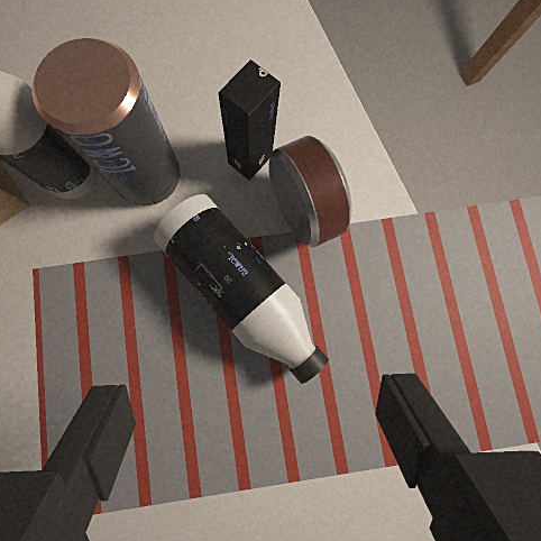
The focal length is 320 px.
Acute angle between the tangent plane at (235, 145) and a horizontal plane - 90°
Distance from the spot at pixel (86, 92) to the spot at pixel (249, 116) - 4.0 inches
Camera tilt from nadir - 11°
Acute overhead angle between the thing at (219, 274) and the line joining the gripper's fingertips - 51°
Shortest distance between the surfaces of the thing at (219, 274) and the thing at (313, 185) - 1.4 inches
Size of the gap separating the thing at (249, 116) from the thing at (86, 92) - 1.8 inches
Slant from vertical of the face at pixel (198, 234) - 90°
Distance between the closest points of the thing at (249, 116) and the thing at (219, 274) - 1.8 inches
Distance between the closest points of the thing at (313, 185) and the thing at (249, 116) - 0.5 inches
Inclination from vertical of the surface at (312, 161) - 80°
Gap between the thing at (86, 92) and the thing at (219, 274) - 1.5 inches
